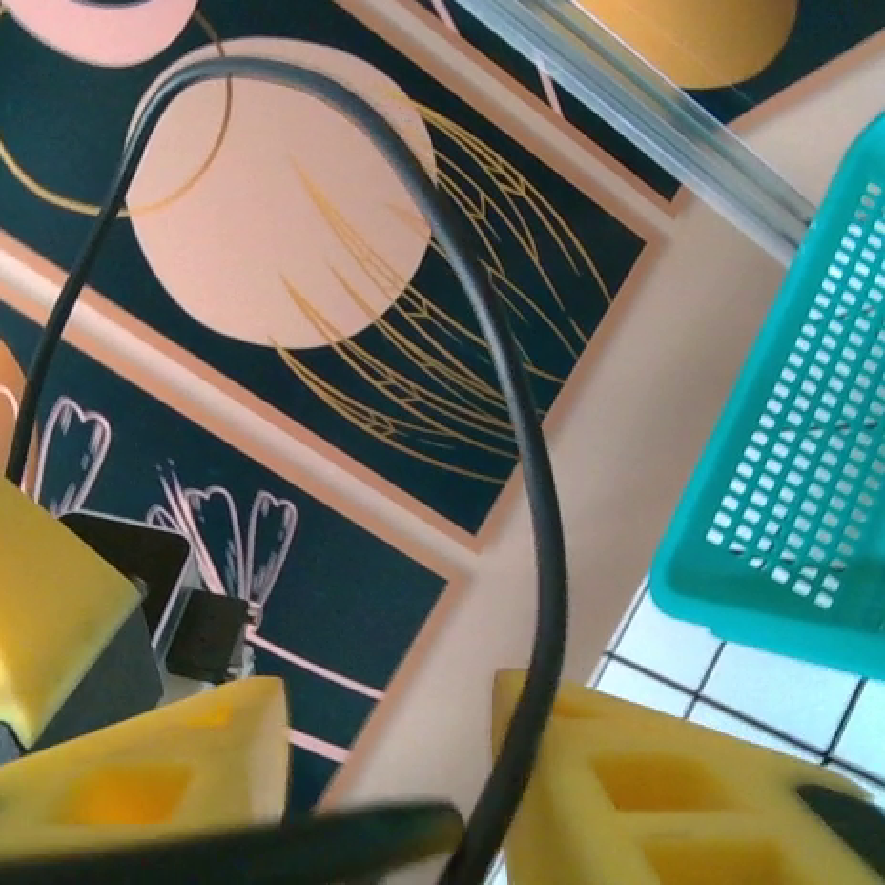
From the fingertips, the distance to the teal basket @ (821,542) comes to 0.402 m.
